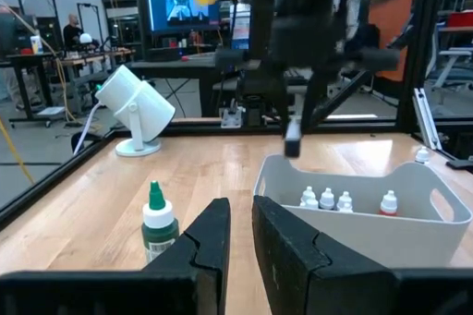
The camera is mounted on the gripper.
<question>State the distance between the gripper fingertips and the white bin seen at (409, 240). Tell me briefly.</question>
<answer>24.3 centimeters.</answer>
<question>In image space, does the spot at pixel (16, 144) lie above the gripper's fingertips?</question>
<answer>Yes.</answer>
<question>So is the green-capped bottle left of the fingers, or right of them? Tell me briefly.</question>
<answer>Left!</answer>
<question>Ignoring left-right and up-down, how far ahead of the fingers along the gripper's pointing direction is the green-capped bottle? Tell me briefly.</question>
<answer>Looks like 13.2 centimeters.</answer>
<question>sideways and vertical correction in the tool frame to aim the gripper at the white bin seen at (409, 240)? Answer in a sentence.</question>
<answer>Shift 17.1 centimeters to the right and 11.3 centimeters down.</answer>
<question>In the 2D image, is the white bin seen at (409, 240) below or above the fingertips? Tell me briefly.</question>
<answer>In the 2D image, the white bin seen at (409, 240) is below the fingertips.</answer>
